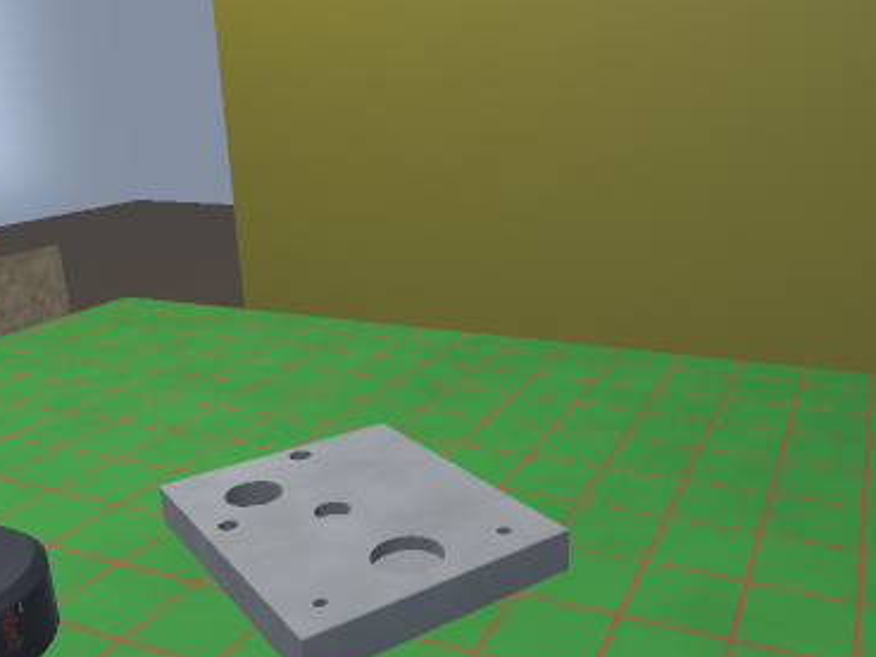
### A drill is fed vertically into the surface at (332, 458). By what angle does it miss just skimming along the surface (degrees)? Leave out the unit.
90

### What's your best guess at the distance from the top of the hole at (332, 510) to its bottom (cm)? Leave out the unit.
0.6

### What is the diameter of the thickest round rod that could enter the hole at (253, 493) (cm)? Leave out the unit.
2.6

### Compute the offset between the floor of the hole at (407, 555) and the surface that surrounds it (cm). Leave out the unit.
0.6

